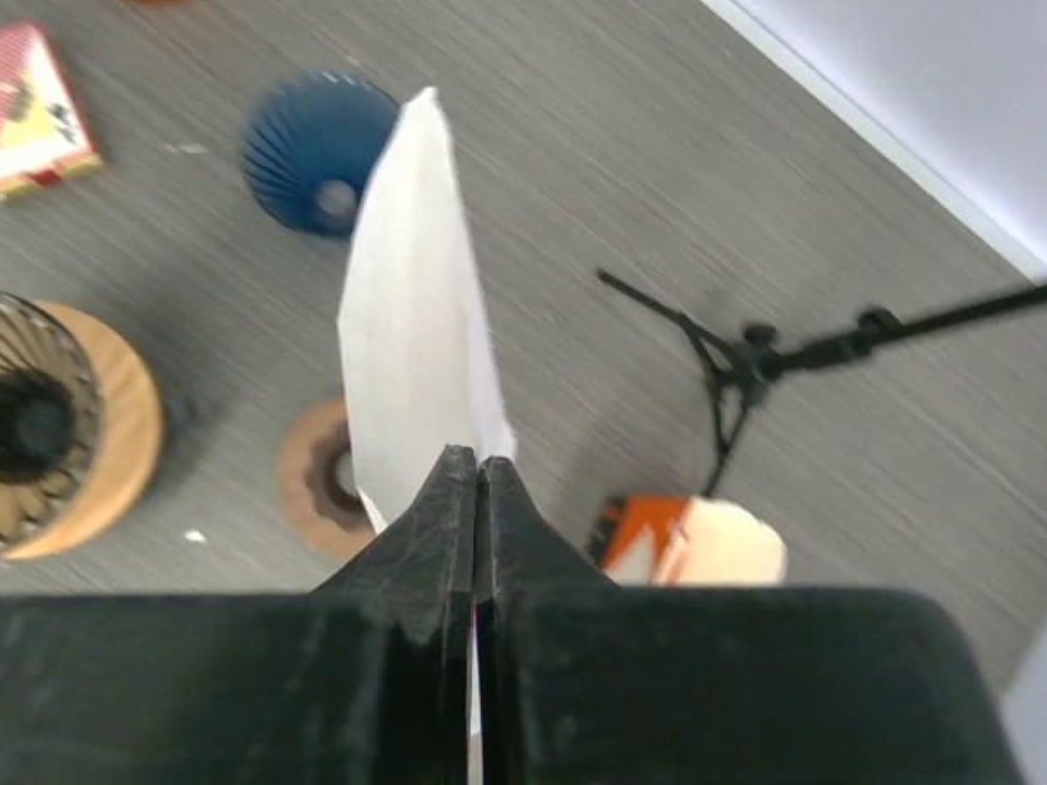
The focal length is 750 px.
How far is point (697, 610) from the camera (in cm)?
3.4
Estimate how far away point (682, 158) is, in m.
0.528
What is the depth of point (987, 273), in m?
0.564
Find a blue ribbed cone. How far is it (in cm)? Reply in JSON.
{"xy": [321, 124], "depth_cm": 43.0}
